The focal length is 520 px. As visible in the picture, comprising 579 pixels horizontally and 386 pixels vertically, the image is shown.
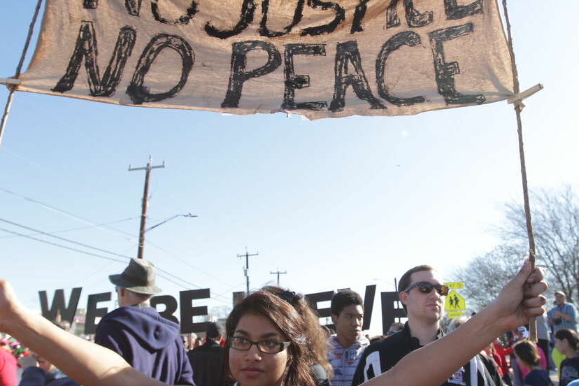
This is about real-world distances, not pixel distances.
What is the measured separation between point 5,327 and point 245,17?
8.46 feet

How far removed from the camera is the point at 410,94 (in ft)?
11.1

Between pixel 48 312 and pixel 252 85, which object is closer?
pixel 252 85

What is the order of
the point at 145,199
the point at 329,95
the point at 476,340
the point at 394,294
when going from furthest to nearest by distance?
the point at 145,199, the point at 394,294, the point at 329,95, the point at 476,340

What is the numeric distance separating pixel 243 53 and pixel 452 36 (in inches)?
55.5

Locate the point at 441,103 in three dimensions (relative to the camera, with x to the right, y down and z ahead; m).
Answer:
(0.96, -0.56, 3.27)

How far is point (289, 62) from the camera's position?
364 cm

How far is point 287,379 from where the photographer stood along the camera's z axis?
2288mm

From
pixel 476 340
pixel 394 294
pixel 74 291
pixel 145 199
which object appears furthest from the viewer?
pixel 145 199

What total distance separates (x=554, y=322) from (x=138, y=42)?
916 centimetres

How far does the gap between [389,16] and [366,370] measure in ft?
7.78

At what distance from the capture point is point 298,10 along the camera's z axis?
374cm

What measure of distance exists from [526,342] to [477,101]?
3.52 m

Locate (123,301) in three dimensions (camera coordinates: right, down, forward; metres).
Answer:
(-1.24, 0.81, 3.90)

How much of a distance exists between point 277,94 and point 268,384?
6.61ft

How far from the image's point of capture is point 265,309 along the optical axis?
2.25 m

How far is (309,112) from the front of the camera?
351cm

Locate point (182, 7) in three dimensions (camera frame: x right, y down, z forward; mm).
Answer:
(-745, -1299, 3629)

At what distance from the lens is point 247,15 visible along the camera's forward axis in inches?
146

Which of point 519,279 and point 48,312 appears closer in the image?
point 519,279

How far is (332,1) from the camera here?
3.74 meters

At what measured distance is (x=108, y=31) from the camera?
3390mm

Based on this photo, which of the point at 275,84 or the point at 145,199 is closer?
the point at 275,84
